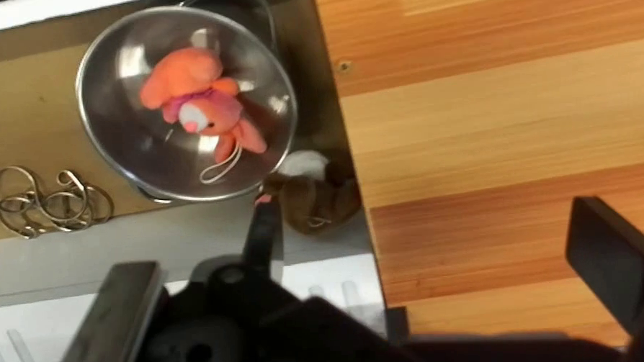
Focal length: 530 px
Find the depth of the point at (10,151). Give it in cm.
I'd say 37.8 cm.
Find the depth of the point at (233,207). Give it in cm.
I'd say 36.8 cm.
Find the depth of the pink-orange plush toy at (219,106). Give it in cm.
I'd say 31.6 cm.
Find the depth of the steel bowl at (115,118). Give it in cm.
I'd say 32.7 cm.
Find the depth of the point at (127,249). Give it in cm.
I'd say 35.6 cm.
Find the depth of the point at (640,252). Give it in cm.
I'd say 11.8 cm.
